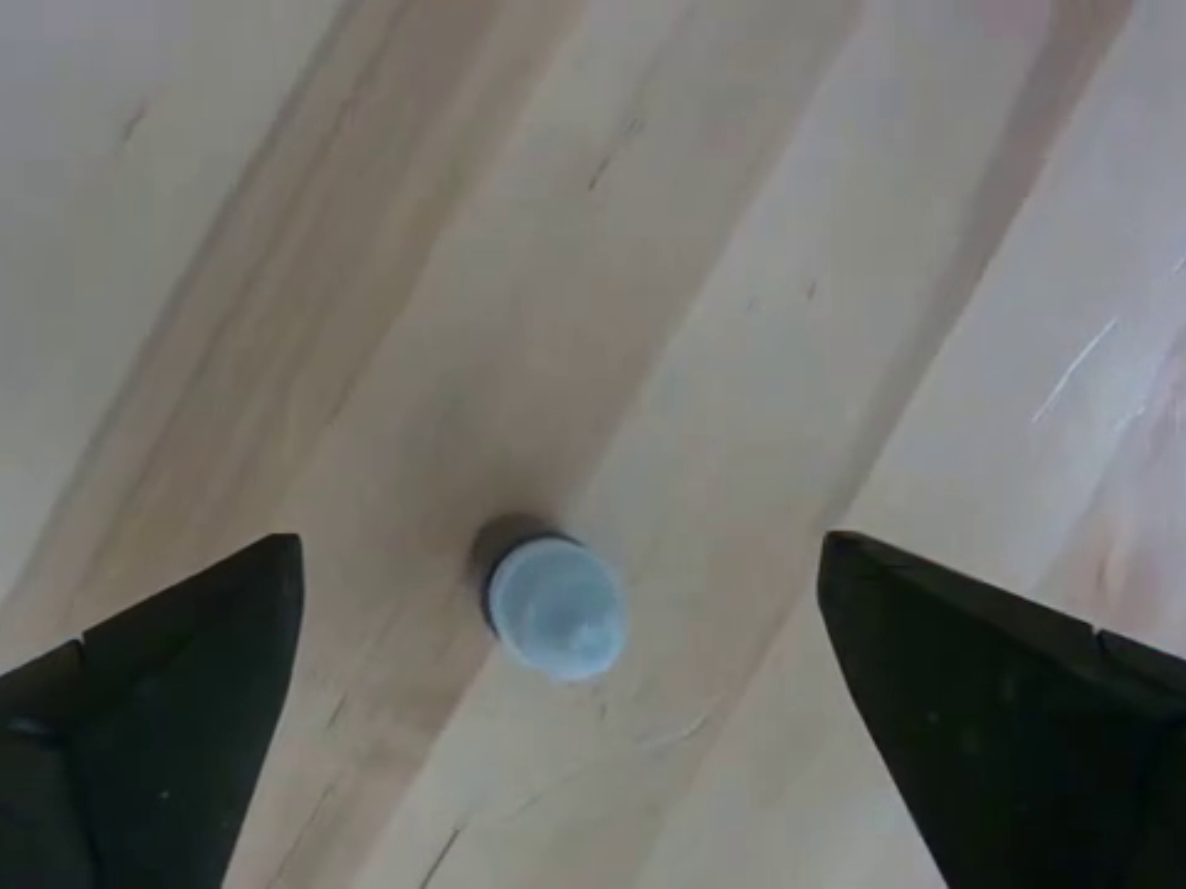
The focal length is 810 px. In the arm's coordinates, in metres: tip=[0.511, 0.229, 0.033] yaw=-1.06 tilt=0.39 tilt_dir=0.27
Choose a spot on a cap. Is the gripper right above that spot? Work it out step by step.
Cap: at (557, 606)
Where the gripper would land: (583, 578)
Gap right in the picture ≈ -0.005 m
Gap up in the picture ≈ -0.003 m
Picture right, in the arm's axes = (cos(yaw), sin(yaw)) = (cos(-1.06), sin(-1.06)) = (0.489, -0.872)
Picture up, in the arm's axes = (-sin(yaw), cos(yaw)) = (0.872, 0.489)
Move = gap right × picture right + gap up × picture up = -0.005 × (0.489, -0.872) + (-0.003) × (0.872, 0.489) = (-0.005, 0.003) m
Goal = tip + move = (0.511, 0.229) + (-0.005, 0.003) = (0.506, 0.232) m
Length of the move = √((-0.005)² + 0.003²) = 0.006 m
Lined up (within 0.02 m)? 0.006 < 0.02, so yes
